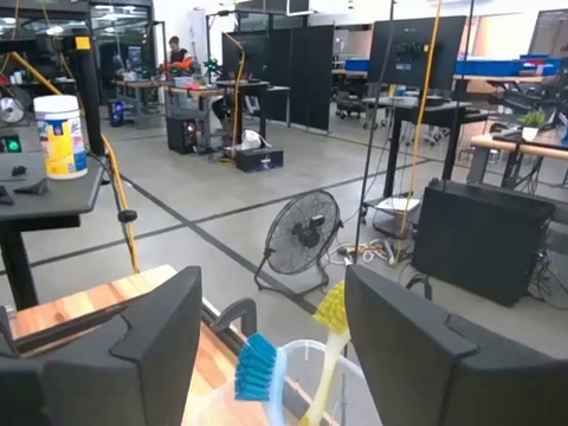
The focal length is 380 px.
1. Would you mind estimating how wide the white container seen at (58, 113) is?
10.2 centimeters
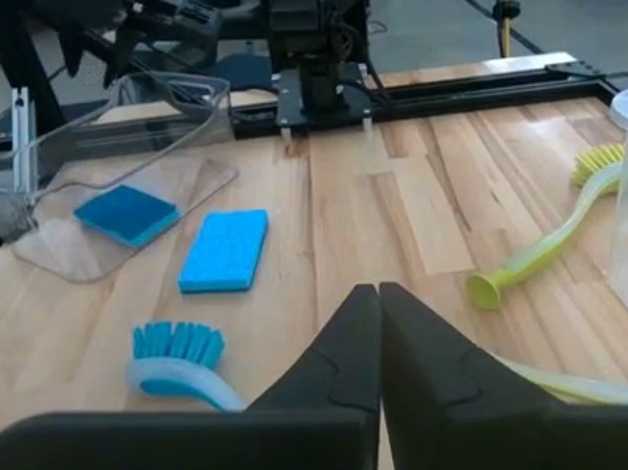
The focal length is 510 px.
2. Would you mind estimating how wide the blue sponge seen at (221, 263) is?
6.6 centimeters
